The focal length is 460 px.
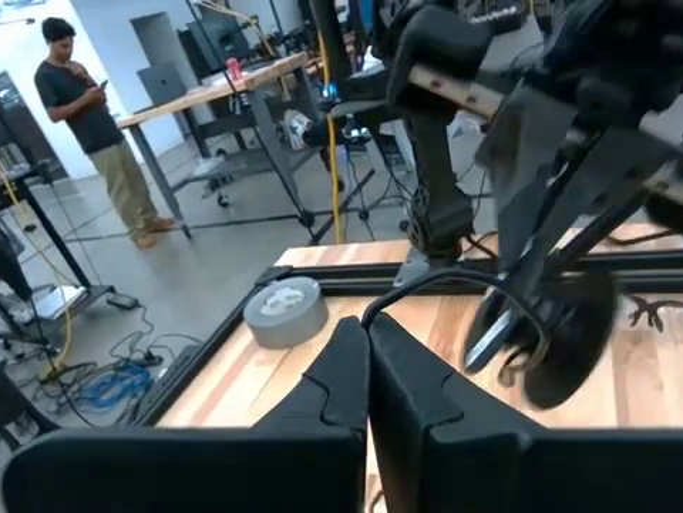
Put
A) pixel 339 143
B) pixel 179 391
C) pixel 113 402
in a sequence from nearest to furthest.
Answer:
pixel 179 391 < pixel 339 143 < pixel 113 402

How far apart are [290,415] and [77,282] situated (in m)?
3.422

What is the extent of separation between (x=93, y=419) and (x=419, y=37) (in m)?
2.201

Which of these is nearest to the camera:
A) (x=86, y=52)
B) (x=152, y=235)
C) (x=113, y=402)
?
(x=113, y=402)

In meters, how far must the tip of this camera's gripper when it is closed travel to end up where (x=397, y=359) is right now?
0.029

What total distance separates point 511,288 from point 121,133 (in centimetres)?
379.9

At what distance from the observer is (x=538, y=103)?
0.209 meters

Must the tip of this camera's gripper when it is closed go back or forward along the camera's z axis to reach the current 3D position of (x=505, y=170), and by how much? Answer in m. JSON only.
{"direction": "forward", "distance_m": 0.116}

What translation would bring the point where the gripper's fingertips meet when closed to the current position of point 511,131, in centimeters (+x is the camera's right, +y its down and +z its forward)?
(7.5, -7.8, 11.0)

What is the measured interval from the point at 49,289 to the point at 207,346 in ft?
8.908

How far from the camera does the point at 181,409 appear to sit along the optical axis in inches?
26.80

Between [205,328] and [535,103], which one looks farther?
[205,328]

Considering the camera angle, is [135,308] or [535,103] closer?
[535,103]

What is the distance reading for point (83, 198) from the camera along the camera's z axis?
4.897 metres

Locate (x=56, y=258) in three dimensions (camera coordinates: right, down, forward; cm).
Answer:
(-203.8, 1.5, 317.5)

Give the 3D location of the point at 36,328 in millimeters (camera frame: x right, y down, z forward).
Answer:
(-1847, 435, 2675)

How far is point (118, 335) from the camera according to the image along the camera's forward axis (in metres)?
2.525

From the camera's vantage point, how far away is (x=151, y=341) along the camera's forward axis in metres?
2.374

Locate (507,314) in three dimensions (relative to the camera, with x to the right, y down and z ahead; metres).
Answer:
(0.068, 0.024, 0.192)

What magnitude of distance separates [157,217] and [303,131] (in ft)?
4.985

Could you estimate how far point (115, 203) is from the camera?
358.2 cm

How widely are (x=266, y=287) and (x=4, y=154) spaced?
224.5 centimetres

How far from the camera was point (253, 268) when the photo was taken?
108.89 inches

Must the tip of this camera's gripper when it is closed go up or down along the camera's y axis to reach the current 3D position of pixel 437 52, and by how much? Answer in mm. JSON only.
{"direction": "up", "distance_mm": 116}

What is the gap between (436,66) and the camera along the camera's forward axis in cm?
22.9

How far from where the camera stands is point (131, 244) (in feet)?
12.470

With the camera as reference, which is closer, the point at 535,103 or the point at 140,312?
the point at 535,103
